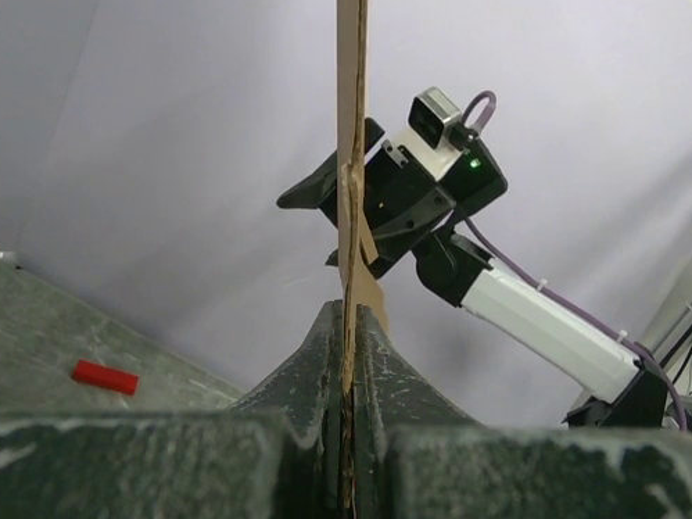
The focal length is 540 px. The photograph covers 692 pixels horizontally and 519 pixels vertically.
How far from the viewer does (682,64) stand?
29.50 inches

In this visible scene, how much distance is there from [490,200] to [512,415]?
1.688ft

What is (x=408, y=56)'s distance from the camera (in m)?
0.790

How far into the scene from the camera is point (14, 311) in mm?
826

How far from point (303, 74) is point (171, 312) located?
465mm

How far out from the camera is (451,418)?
0.246ft

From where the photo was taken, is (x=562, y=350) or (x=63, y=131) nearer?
(x=562, y=350)

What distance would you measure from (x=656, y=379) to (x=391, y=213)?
0.300 meters

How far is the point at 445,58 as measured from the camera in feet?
2.578

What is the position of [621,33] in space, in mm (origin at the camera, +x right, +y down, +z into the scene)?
(391, -319, 748)

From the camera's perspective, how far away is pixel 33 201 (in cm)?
93.8

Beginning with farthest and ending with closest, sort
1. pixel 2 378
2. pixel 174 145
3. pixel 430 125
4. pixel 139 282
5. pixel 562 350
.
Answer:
pixel 139 282 > pixel 174 145 > pixel 2 378 > pixel 562 350 > pixel 430 125

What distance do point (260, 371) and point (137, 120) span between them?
0.467 m

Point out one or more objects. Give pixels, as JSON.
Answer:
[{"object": "paper box", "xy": [352, 75]}]

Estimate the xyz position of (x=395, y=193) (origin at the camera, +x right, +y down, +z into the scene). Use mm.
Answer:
(46, -61, 500)

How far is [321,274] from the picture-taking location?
2.949 feet

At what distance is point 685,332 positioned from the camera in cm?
82.1

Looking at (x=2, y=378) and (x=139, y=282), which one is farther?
(x=139, y=282)
